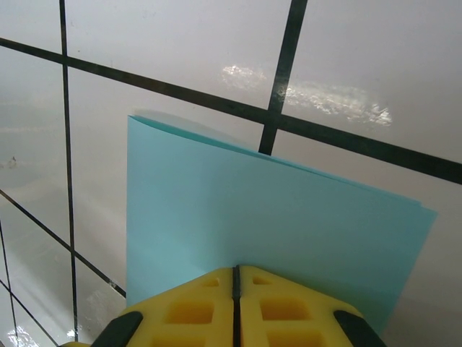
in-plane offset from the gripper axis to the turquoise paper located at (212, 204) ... 8 mm to the left, 23 mm up
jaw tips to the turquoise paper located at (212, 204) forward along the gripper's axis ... 12 mm
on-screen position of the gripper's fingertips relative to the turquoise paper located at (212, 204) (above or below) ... below
